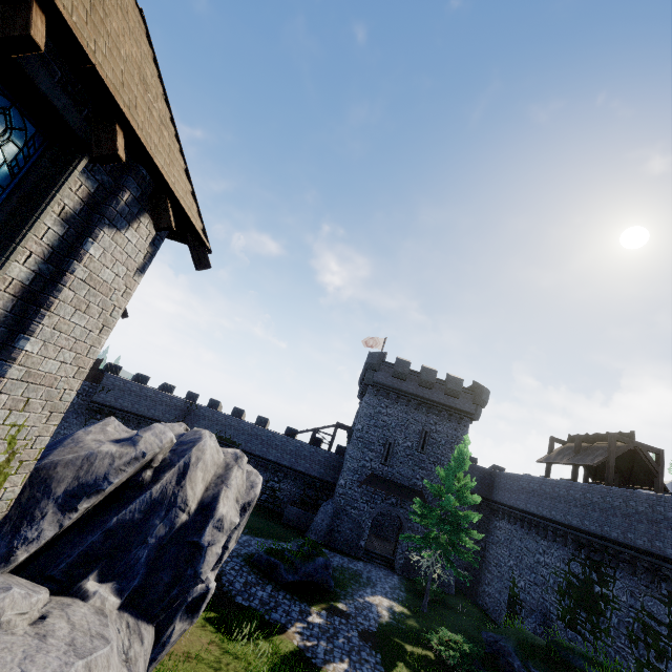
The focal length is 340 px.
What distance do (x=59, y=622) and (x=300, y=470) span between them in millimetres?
29730

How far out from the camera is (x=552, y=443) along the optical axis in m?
26.0

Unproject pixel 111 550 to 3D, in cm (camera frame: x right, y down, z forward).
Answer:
(-394, 377, 591)

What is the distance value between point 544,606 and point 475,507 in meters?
10.5

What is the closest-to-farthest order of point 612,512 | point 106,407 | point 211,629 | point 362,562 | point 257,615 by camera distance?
1. point 211,629
2. point 257,615
3. point 612,512
4. point 362,562
5. point 106,407

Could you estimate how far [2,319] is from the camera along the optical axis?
407 centimetres

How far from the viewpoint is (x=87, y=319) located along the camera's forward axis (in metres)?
5.01

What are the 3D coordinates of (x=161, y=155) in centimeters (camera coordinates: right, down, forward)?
(-276, -285, 531)

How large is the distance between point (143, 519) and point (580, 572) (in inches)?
941

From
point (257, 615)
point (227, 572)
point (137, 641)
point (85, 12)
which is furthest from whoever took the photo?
point (227, 572)

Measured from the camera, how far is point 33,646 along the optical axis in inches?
142

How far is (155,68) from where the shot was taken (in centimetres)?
632

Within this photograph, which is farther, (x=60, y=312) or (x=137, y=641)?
(x=137, y=641)

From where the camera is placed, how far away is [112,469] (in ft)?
19.8

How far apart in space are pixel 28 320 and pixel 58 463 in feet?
9.36

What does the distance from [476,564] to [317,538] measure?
1257 cm

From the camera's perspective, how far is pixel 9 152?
3.77 m

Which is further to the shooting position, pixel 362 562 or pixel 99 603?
pixel 362 562

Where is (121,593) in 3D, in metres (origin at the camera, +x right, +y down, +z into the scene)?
(-3.54, 4.25, 5.54)

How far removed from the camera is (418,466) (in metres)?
29.8

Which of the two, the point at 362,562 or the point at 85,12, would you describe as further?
the point at 362,562

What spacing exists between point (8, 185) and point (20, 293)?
1.25m

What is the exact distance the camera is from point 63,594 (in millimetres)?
5258
